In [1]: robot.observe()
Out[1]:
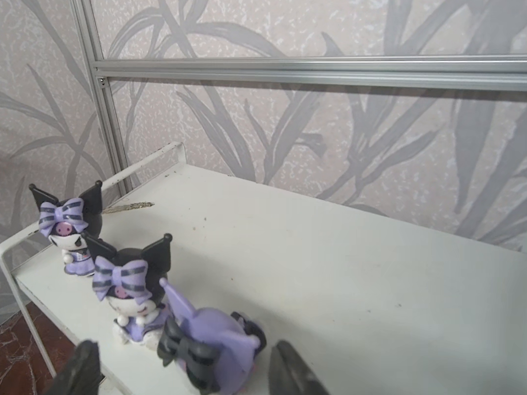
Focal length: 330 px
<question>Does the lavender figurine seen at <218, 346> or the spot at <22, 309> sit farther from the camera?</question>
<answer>The spot at <22, 309></answer>
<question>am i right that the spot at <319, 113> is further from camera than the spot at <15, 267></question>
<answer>Yes</answer>
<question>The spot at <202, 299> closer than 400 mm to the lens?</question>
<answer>Yes</answer>
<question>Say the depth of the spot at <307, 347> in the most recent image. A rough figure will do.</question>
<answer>188 mm</answer>
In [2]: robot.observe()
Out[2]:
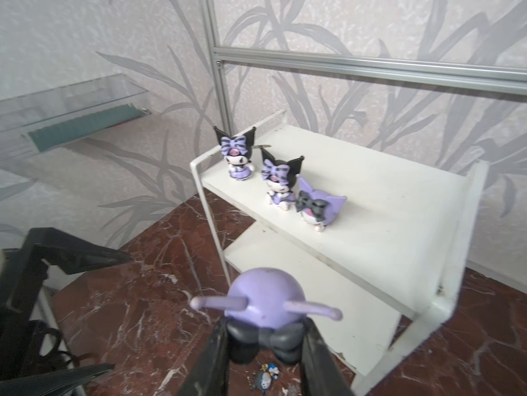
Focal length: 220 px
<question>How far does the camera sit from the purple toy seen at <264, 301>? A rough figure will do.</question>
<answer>86 mm</answer>
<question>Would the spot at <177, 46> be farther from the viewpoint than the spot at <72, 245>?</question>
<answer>Yes</answer>
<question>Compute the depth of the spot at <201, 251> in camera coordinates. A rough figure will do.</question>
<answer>644 mm</answer>
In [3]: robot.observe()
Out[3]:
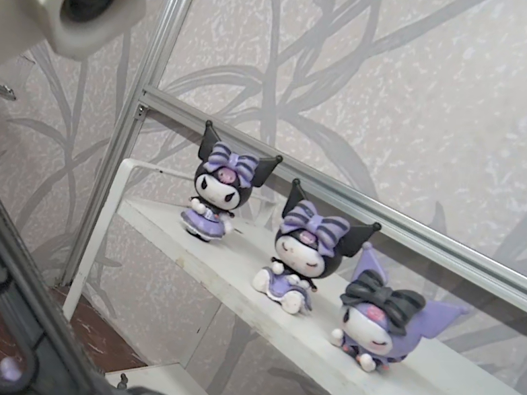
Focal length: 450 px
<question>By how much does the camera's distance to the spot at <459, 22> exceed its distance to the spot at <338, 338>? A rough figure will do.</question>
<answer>436 mm</answer>
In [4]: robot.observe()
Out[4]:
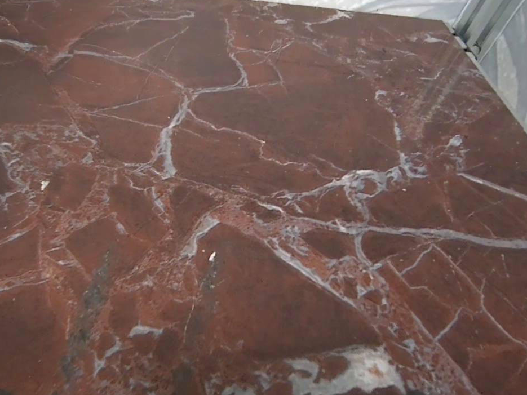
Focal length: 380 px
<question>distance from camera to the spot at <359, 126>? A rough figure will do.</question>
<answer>293 mm</answer>
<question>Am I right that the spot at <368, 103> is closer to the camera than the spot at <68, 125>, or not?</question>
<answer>No</answer>
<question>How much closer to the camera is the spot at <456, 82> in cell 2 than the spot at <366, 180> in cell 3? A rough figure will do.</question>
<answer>305 mm</answer>
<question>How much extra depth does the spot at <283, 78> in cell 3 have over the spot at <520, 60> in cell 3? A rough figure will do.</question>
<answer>121 mm</answer>
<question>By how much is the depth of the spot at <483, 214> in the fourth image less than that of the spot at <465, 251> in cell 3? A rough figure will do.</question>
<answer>347 mm</answer>
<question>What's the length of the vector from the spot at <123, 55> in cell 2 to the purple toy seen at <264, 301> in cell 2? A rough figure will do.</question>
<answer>718 mm</answer>
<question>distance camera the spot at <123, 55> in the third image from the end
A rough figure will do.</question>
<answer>575 mm</answer>
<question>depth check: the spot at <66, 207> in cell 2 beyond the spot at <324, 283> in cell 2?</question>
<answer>Yes</answer>
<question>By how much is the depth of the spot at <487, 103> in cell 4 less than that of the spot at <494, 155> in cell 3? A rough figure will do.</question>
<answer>307 mm</answer>
